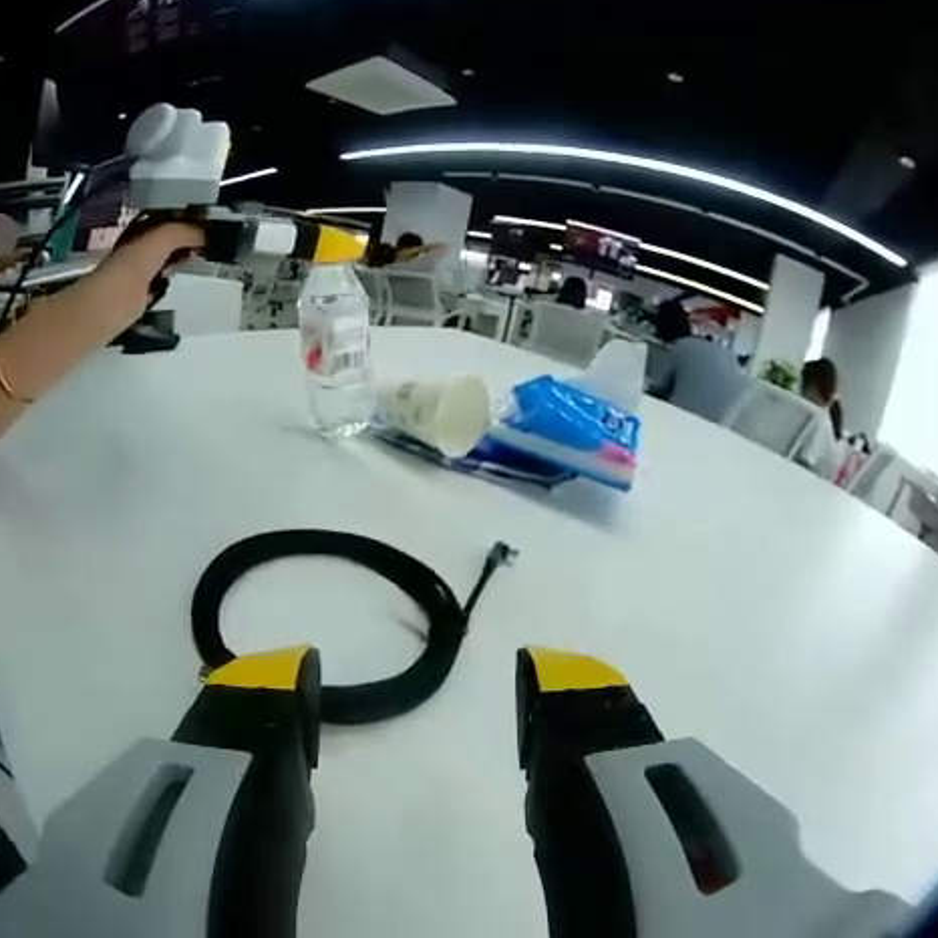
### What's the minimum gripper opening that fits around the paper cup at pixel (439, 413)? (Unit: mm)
My estimate is 58 mm.

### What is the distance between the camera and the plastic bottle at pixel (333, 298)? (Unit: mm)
Roughly 307 mm.

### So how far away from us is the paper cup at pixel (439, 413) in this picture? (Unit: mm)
About 353 mm.

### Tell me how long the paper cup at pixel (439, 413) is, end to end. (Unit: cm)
Maybe 9.6 cm.

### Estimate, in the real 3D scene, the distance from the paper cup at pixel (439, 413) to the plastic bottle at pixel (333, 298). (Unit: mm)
They're about 128 mm apart.

